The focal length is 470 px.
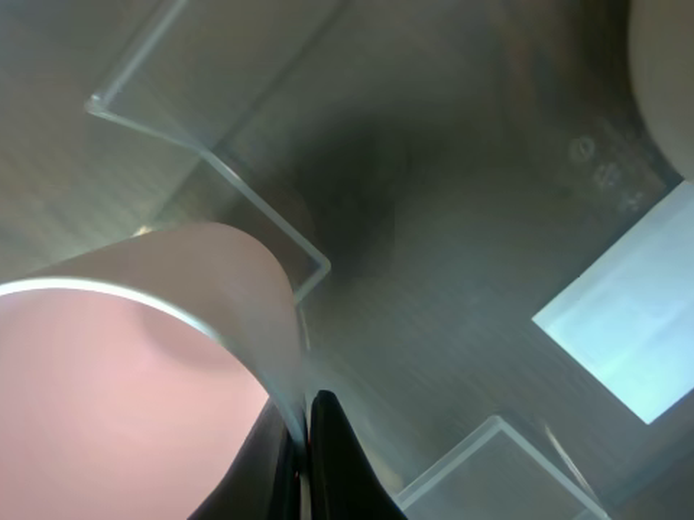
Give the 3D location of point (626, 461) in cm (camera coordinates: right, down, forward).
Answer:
(12.3, 9.0, 22.1)

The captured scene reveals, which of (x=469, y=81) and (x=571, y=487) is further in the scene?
(x=571, y=487)

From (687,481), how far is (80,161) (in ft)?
0.979

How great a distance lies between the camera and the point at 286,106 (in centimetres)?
18.0

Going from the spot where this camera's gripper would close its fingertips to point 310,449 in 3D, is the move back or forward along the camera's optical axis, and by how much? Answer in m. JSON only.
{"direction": "back", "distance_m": 0.020}

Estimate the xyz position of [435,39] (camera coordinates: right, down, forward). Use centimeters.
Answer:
(3.2, -8.2, 17.7)

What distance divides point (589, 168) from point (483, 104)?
0.048 m

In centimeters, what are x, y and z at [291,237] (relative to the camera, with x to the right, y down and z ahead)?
(-2.3, -0.9, 19.2)

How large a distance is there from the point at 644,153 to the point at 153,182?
0.191m

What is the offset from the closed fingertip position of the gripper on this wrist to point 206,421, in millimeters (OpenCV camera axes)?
(-35, 18, 53)

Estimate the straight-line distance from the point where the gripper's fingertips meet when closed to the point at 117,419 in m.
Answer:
0.072

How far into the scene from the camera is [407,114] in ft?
0.599

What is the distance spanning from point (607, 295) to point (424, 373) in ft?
0.264

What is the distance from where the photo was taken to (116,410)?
5.30 inches

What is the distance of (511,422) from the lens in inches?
8.45

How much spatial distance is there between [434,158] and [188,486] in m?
0.142

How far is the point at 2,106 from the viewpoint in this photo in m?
0.175

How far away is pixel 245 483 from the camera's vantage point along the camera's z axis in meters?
0.062

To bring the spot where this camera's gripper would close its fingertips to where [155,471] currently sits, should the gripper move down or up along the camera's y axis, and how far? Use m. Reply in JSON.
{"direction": "down", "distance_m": 0.026}

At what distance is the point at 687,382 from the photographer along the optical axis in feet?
0.695

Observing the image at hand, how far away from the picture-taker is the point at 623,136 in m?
0.187

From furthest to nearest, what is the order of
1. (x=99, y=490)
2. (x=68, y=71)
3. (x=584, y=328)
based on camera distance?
(x=584, y=328) > (x=68, y=71) > (x=99, y=490)

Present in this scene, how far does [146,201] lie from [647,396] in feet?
0.745

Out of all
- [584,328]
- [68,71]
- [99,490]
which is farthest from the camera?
[584,328]

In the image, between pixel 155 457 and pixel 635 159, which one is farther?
pixel 635 159

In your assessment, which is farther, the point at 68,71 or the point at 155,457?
the point at 68,71

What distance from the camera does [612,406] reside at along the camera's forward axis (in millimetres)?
214
